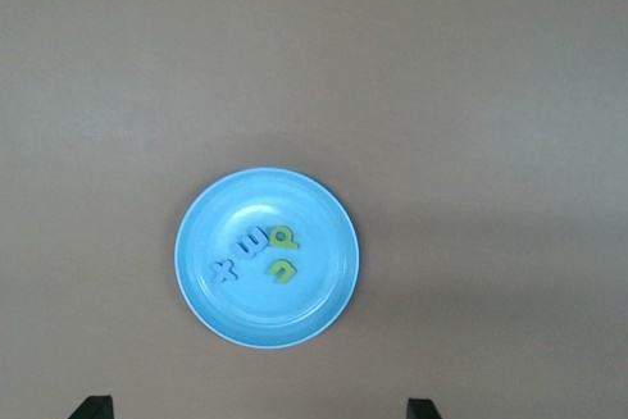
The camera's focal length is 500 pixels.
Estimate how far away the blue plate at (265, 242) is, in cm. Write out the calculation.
Real size ≈ 19.9 cm
Opposite edges: (174, 258), (358, 258)
Size in the image = 358 - 174 = 184 px
Depth = focal length · real size / size in the image = 500 · 19.9 / 184 = 54.1 cm
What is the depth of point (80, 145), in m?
0.546
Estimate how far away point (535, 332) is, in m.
0.580
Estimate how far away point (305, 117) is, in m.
0.543
